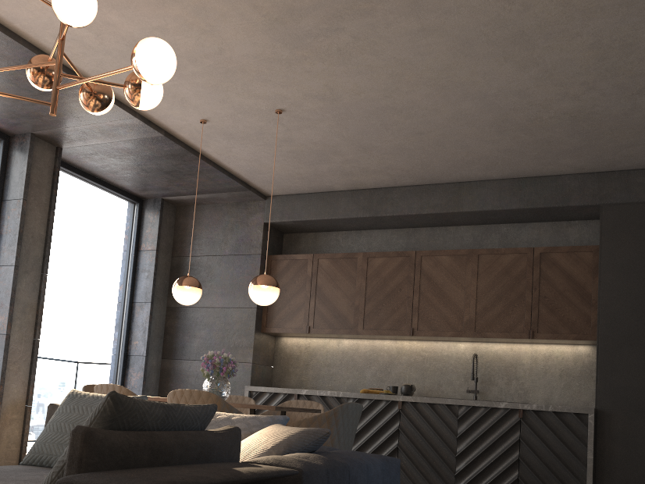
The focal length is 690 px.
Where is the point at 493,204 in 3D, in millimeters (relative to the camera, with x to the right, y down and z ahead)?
(1616, -347, 6673)

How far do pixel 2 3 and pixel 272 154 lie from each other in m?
2.70

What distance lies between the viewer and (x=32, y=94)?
5.41 meters

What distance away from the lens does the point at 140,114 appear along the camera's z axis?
5775 millimetres

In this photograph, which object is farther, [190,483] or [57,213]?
[57,213]

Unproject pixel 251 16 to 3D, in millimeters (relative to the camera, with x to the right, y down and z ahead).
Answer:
(-428, -1331, 4282)

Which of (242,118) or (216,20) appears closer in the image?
(216,20)

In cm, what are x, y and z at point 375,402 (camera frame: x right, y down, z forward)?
(52, 154, 655)

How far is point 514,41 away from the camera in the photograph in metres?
4.38

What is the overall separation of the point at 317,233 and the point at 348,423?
11.8ft

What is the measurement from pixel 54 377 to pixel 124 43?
3.52 m

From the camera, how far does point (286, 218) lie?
7.54 meters

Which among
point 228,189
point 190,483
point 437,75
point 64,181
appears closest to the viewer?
point 190,483

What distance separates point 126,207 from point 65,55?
4.47 meters

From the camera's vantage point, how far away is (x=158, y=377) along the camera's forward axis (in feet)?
25.2

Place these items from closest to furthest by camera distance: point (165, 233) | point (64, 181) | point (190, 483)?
point (190, 483) → point (64, 181) → point (165, 233)

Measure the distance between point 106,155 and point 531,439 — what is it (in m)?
4.69

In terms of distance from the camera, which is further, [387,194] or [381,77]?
[387,194]

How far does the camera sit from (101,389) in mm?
4562

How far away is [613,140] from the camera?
569 cm

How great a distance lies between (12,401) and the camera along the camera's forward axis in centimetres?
580

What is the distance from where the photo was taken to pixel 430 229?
24.2ft

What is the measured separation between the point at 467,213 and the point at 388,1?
10.3ft
